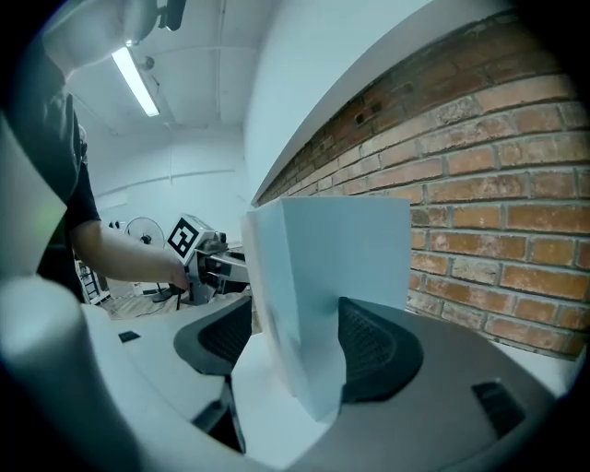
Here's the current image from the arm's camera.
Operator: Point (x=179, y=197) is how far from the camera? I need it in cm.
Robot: 200.8
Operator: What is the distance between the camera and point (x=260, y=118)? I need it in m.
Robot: 1.041
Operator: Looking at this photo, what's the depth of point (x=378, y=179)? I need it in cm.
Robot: 38.2
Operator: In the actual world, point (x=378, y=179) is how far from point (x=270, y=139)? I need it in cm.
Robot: 79.6
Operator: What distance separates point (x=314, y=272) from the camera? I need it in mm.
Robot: 82
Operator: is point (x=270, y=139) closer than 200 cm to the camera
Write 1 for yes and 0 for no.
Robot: 1
